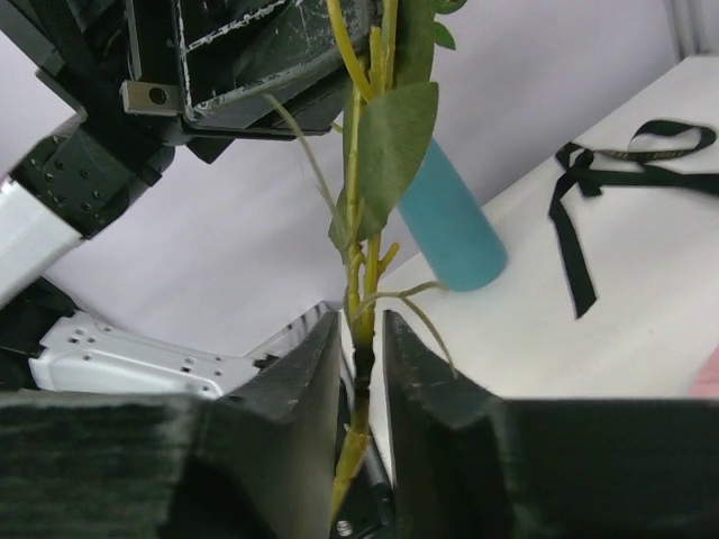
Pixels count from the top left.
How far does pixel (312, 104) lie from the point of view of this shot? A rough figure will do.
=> around 6 inches
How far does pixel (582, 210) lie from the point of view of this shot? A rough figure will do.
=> around 22 inches
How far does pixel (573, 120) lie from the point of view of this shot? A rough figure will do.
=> around 28 inches
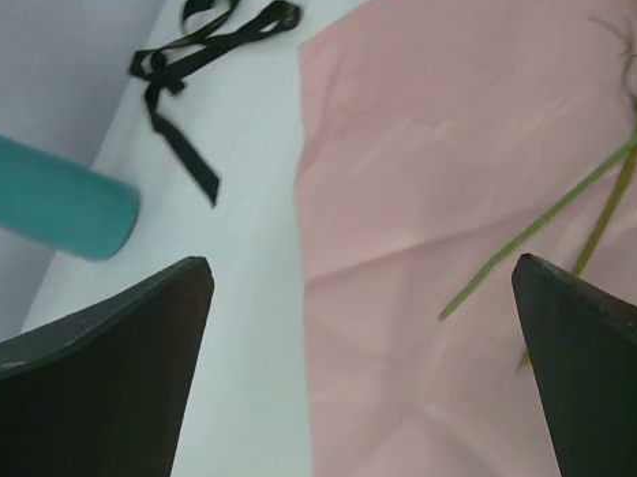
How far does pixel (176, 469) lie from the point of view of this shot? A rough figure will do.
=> around 18 inches
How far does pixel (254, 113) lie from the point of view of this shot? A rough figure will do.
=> around 22 inches
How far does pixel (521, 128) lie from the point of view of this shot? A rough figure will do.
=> around 14 inches
